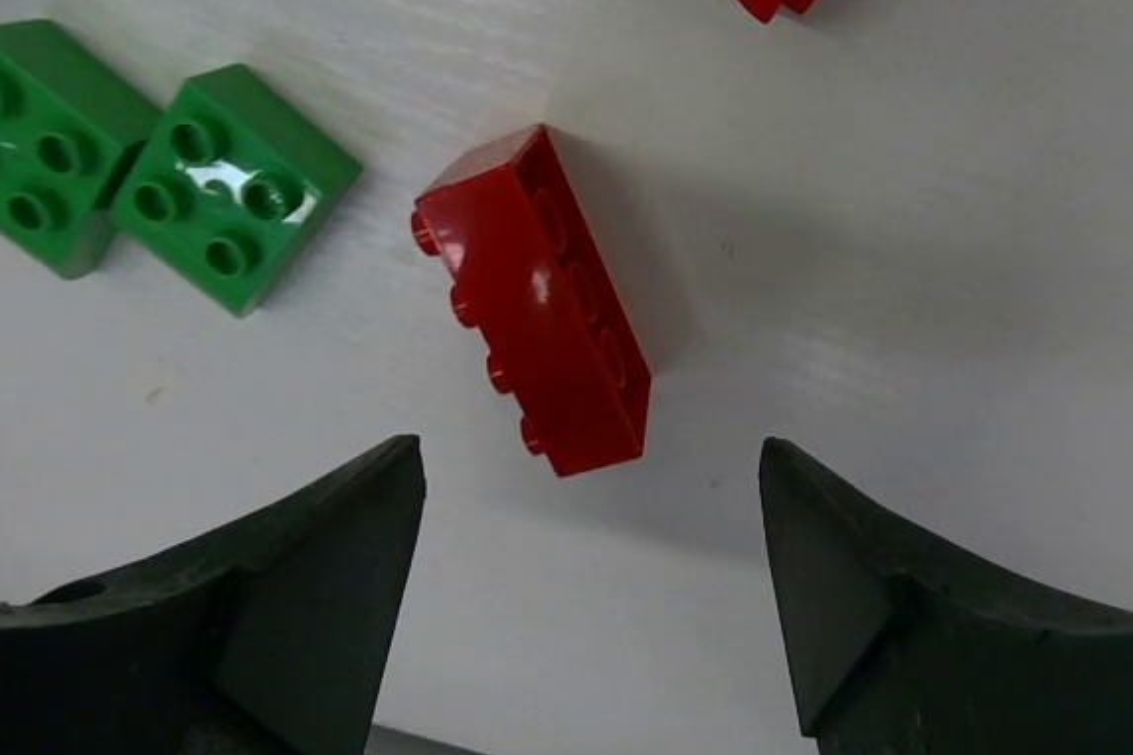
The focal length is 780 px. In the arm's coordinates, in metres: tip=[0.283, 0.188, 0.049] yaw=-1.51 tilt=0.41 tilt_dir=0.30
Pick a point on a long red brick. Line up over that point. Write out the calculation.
Long red brick: pixel (536, 327)
Spot straight below the gripper: (592, 438)
Gap right in the picture ≈ -0.010 m
Gap up in the picture ≈ 0.025 m
Picture right, in the arm's axes = (cos(yaw), sin(yaw)) = (cos(-1.51), sin(-1.51)) = (0.061, -0.998)
Picture up, in the arm's axes = (-sin(yaw), cos(yaw)) = (0.998, 0.061)
Move = gap right × picture right + gap up × picture up = -0.010 × (0.061, -0.998) + 0.025 × (0.998, 0.061) = (0.024, 0.012) m
New position = tip + move = (0.283, 0.188) + (0.024, 0.012) = (0.307, 0.200) m
Distance to move = √(0.024² + 0.012²) = 0.027 m
Lined up already (within 0.02 m)? 0.027 ≥ 0.02, so no
